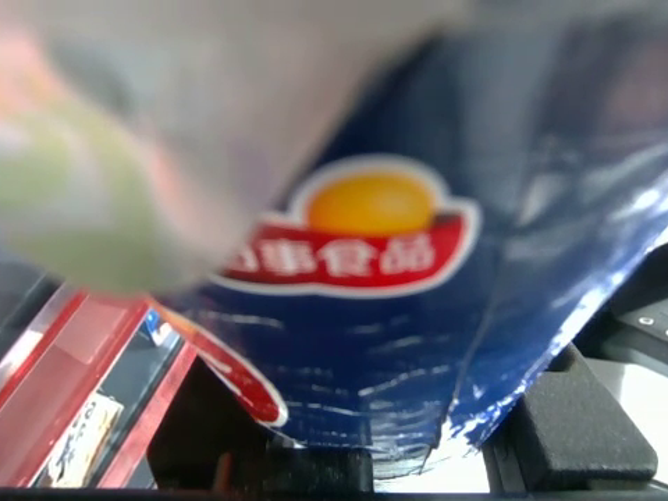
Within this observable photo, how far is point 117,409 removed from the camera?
0.459 meters

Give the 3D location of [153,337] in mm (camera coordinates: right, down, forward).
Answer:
(-201, 97, 504)

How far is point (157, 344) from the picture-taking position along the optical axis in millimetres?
508

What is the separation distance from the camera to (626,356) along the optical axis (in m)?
0.271

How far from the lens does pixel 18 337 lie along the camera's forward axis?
0.501ft

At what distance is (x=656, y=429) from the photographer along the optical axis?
261 mm

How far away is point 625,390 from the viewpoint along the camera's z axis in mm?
265

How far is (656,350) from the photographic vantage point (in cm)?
27.2

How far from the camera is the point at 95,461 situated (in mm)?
415

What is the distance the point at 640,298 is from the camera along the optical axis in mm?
250
